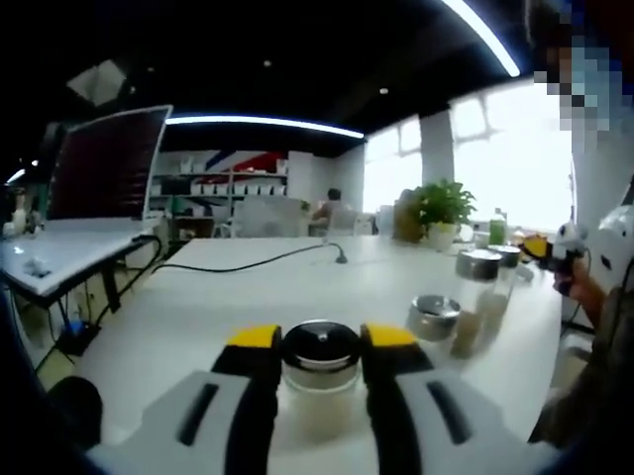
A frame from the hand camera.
- Which one's further back, the point at (385, 310) or the point at (271, 121)? Answer in a sentence.
- Between the point at (271, 121) and the point at (385, 310), the one that lies farther from the camera is the point at (271, 121).
- Distance to the point at (289, 189) exceeds distance to the point at (496, 236) by how much? No need to be exact. Answer in a sentence.
- The point at (289, 189) sits deeper in the scene than the point at (496, 236), by 15 ft.
- For my depth test, please say which of the point at (361, 102) and the point at (310, 366) is the farther object. Answer in a sentence.
- Of the point at (361, 102) and the point at (310, 366), the one with the larger depth is the point at (361, 102).
- What's the range from the camera to the point at (417, 119)? No need to be exact. Answer in a sentence.
- The range from the camera to the point at (417, 119) is 9 ft.
